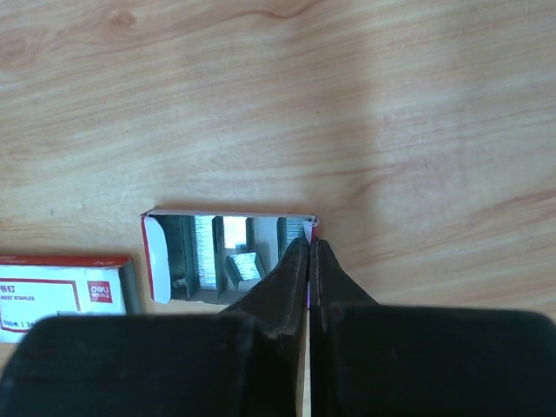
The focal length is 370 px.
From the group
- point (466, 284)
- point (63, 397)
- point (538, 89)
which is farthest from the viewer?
point (466, 284)

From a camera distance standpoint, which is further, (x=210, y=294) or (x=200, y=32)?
(x=210, y=294)

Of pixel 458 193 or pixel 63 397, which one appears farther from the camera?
pixel 458 193

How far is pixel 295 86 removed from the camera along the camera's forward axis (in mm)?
134

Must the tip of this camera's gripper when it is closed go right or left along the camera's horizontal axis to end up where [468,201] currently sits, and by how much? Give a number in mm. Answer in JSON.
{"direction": "right", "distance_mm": 60}

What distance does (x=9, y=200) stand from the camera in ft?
0.554

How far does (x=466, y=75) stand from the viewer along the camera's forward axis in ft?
0.403

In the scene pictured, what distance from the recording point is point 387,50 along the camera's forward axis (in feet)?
0.411

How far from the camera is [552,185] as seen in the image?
128mm

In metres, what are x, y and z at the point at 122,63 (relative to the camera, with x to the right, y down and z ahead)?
(-0.057, -0.054, 0.143)

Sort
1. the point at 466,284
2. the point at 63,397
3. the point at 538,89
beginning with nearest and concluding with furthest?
the point at 63,397
the point at 538,89
the point at 466,284

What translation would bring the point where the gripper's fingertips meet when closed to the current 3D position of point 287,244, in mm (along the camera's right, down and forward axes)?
(-8, -2, -1)

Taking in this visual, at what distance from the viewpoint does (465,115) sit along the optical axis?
0.415 feet

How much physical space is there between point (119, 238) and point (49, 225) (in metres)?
0.032

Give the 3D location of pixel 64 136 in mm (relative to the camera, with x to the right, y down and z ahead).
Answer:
(-85, -29, 156)

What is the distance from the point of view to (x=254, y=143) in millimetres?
143

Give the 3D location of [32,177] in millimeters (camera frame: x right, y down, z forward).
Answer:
(-102, -13, 164)

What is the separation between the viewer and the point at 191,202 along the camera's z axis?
0.155 metres

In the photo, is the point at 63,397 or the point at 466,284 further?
the point at 466,284

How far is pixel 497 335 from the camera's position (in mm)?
31

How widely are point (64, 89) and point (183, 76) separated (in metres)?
0.049

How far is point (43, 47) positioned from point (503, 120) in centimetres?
17.2

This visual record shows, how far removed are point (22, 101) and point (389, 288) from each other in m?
0.165

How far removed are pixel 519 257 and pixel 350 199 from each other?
7.0cm

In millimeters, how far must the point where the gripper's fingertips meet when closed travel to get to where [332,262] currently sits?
33

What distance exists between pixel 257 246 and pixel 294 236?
0.015 meters

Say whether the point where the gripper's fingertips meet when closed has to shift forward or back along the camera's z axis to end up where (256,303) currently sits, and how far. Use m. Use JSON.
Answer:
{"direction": "back", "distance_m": 0.064}
